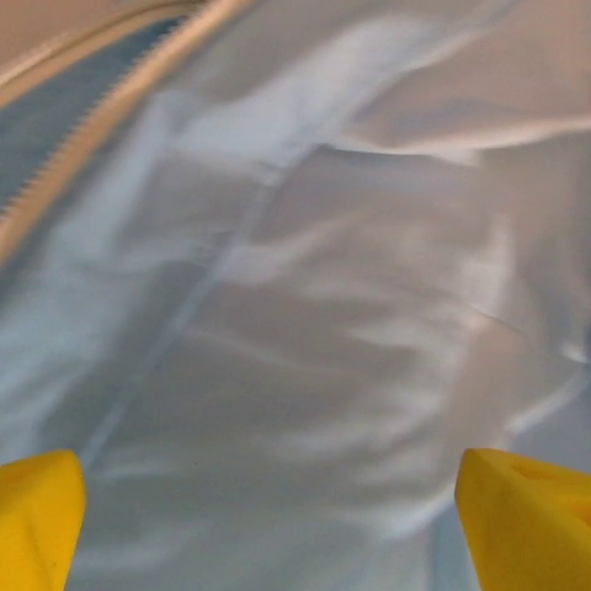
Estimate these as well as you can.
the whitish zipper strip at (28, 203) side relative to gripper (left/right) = left
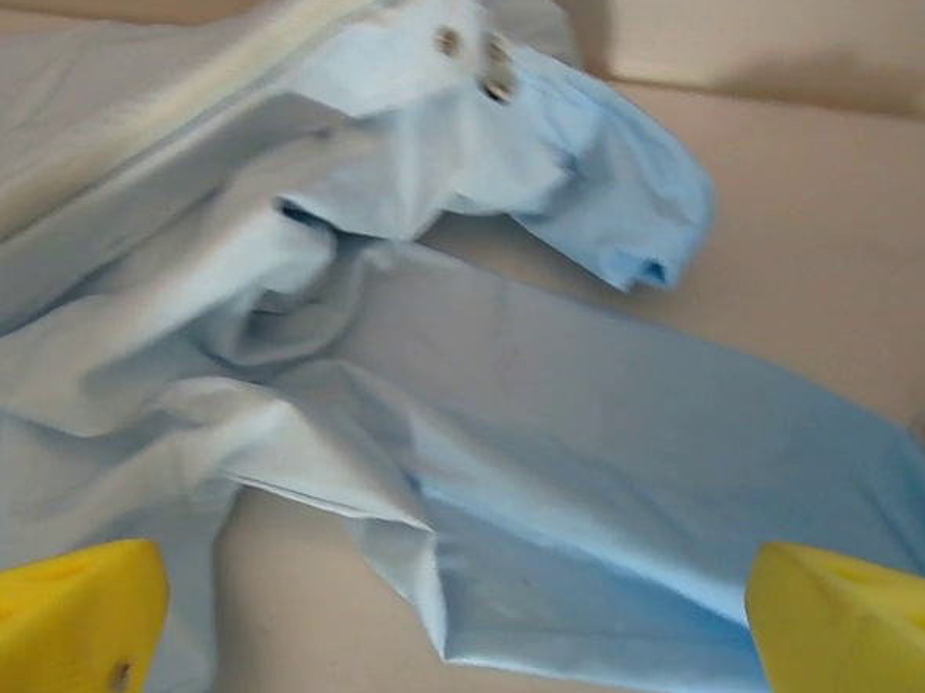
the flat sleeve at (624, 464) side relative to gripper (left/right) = right
